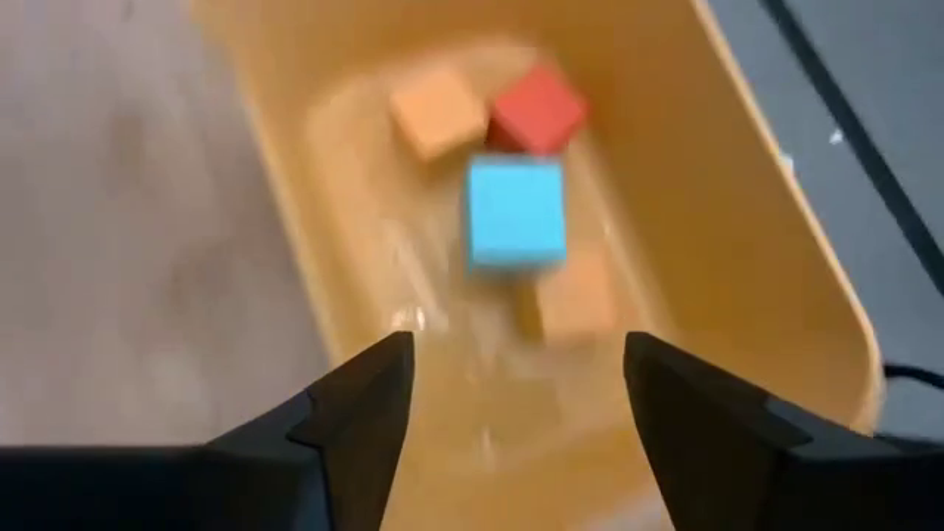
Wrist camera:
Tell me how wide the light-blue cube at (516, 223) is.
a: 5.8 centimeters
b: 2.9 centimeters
b
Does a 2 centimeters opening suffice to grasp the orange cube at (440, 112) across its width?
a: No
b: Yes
a
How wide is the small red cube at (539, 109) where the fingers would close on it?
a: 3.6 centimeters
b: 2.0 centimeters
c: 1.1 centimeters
a
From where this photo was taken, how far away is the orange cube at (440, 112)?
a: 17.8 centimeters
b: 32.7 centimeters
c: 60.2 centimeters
a
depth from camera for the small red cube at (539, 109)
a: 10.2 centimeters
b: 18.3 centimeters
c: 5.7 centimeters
b
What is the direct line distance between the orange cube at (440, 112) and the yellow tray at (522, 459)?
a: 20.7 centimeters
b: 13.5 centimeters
b
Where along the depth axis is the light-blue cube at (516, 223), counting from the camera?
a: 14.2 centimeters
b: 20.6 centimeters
a
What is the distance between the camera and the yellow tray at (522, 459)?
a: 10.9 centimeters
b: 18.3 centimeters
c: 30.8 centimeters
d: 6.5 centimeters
b
